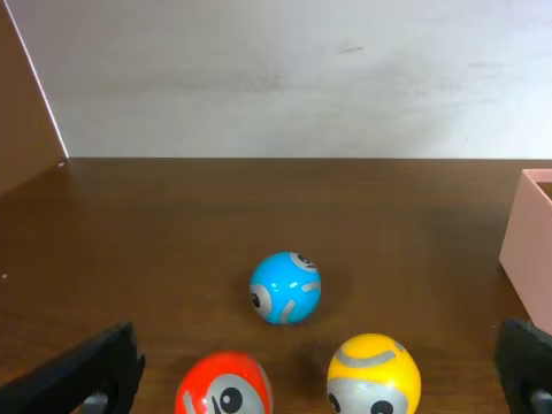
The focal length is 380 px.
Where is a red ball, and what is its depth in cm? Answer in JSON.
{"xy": [224, 386], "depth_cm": 20.8}
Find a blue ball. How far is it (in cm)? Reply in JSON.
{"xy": [286, 280], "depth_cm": 29.4}
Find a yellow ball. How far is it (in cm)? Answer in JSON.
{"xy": [373, 381], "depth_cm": 21.3}
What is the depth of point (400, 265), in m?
0.386
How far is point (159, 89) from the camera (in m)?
0.608
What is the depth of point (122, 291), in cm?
36.8
